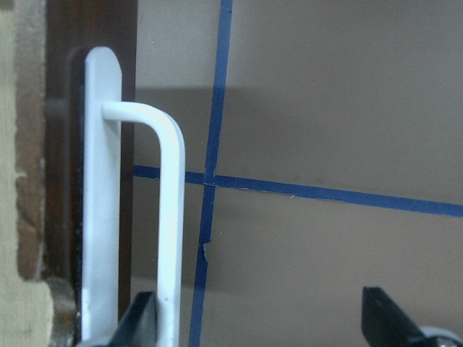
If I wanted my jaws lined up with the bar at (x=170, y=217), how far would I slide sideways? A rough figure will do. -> left 0.04m
